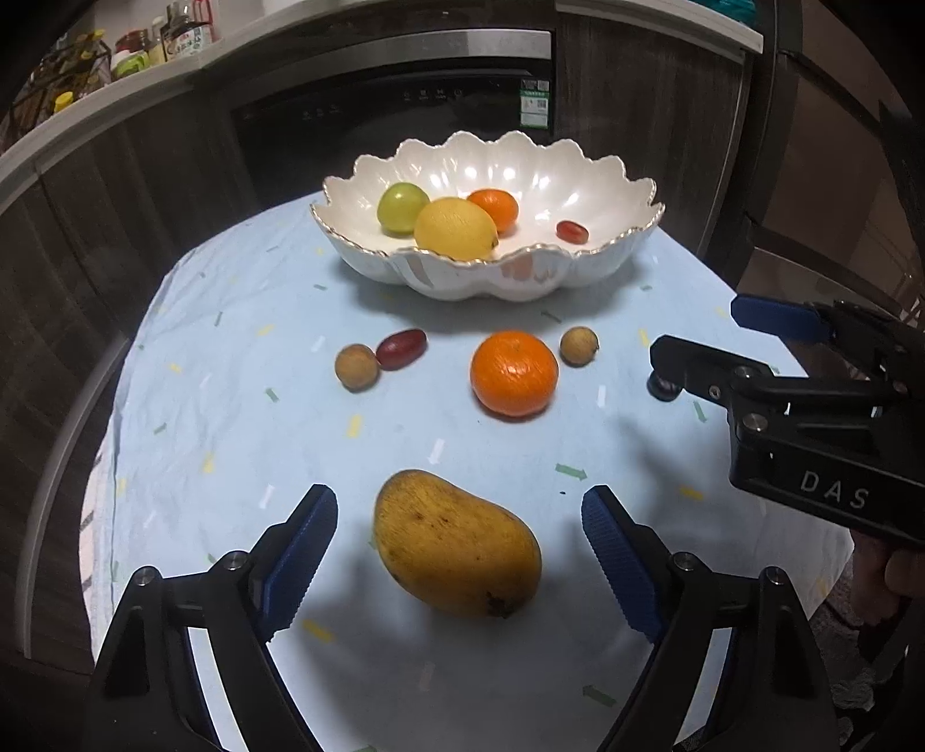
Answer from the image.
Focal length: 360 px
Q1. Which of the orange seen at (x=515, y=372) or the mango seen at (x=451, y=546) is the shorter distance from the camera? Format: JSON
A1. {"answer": "mango"}

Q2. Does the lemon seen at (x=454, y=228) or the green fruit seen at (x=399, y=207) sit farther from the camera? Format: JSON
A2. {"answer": "green fruit"}

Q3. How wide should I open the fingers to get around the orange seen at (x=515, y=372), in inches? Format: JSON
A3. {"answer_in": 1.7}

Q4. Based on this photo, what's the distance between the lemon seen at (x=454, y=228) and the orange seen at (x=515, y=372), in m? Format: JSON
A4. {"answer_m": 0.122}

